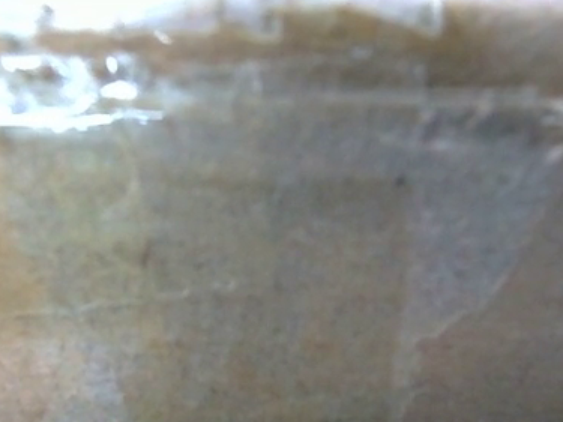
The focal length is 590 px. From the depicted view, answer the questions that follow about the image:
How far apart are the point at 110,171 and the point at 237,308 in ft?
0.04

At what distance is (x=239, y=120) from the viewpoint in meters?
0.04

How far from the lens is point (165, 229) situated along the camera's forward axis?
0.04 metres

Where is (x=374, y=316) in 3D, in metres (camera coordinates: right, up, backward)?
(0.007, -0.008, -0.043)

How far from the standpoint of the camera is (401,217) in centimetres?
4.0

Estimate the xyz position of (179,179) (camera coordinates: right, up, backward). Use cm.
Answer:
(-0.7, 0.2, -3.9)

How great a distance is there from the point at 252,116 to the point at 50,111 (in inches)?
0.50

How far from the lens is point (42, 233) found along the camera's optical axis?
1.60 inches

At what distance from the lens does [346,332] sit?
0.144ft

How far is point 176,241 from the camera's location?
4.1 cm

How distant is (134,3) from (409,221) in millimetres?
22

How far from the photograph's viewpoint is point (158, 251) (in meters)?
0.04

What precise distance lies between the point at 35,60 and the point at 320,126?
0.02 m

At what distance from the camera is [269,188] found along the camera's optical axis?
39 millimetres

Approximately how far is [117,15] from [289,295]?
2.2 cm

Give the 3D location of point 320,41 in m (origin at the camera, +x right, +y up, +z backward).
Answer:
(0.002, 0.010, -0.037)

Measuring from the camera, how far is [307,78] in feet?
0.12
